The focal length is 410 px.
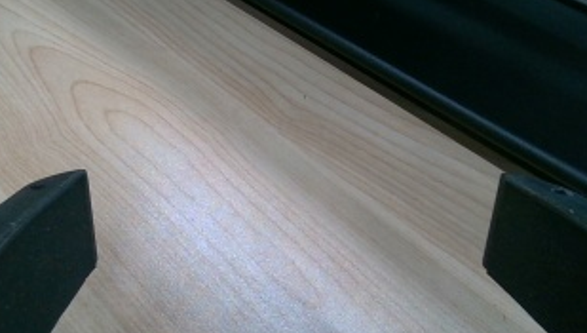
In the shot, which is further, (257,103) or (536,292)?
(257,103)

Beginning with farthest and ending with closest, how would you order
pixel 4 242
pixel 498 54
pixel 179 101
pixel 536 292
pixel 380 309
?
pixel 498 54, pixel 179 101, pixel 380 309, pixel 536 292, pixel 4 242

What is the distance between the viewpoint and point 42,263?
0.070 m

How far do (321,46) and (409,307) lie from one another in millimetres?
187

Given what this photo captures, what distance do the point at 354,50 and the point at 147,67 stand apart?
0.135m

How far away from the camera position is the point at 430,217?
22.0cm

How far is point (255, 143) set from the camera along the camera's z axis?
225mm

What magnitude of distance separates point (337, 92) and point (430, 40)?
8.6 cm

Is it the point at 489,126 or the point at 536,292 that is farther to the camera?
the point at 489,126

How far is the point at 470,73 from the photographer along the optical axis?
0.935 feet

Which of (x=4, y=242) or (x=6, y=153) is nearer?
(x=4, y=242)

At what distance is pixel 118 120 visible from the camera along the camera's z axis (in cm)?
21.2

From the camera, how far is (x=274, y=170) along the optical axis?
0.216m

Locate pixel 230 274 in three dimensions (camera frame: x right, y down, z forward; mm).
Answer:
(-27, 45, 172)

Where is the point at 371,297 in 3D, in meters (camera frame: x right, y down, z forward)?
(0.033, 0.056, 0.183)

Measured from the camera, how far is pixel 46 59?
228mm

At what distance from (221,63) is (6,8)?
0.479 ft

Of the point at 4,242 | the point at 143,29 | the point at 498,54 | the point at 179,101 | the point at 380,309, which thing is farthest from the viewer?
the point at 498,54

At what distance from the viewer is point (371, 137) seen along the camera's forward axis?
250 mm

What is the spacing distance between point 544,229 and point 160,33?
0.253m

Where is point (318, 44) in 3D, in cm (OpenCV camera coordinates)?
(1.7, -8.7, 29.8)

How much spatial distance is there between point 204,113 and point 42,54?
0.105 metres

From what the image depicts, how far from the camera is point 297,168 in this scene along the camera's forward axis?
0.221 meters
